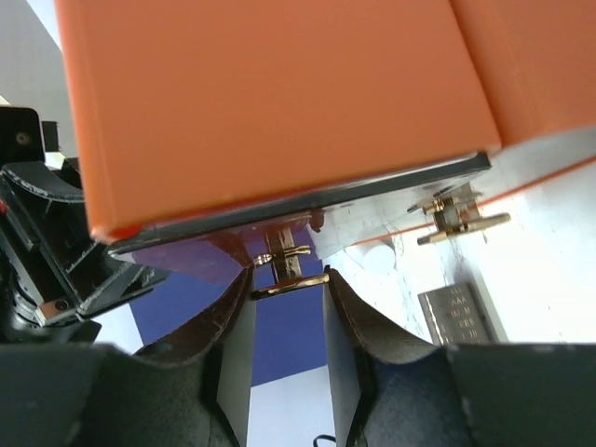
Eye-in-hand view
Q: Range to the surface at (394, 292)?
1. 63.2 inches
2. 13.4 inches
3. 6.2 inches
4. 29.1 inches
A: 2.
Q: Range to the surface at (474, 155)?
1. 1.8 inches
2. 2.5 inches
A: 2.
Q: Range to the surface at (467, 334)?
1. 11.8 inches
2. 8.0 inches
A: 2.
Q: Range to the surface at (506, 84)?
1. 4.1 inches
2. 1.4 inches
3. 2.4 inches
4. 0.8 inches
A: 3.
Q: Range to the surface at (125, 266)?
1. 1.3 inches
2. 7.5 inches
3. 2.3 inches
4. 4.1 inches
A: 2.
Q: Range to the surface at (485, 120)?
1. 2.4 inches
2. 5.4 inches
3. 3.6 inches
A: 1.
